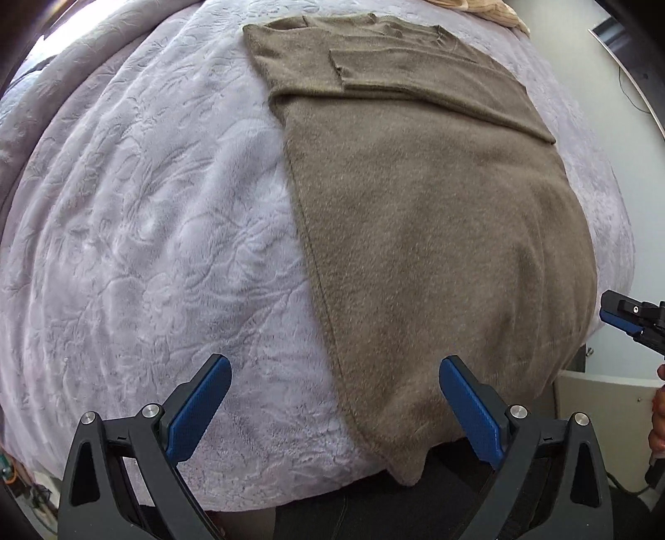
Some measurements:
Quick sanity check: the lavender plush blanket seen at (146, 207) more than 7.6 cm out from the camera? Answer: Yep
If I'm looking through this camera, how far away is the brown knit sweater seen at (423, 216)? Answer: Approximately 20.6 cm
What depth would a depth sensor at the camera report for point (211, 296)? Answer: Approximately 17.4 cm
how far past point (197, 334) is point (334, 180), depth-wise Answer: Approximately 3.0 cm
